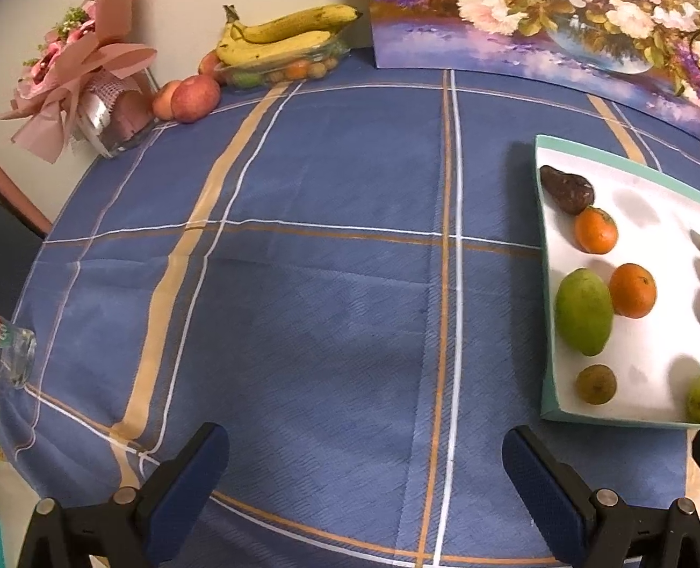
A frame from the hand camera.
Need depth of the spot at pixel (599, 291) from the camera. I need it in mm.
154 mm

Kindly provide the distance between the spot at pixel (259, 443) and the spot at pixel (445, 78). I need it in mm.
432 mm

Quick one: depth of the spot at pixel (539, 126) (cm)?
27.5 cm

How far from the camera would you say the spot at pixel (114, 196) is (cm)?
36.9 cm

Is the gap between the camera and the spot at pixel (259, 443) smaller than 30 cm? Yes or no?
Yes

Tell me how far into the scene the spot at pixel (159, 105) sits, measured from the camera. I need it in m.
0.404 m

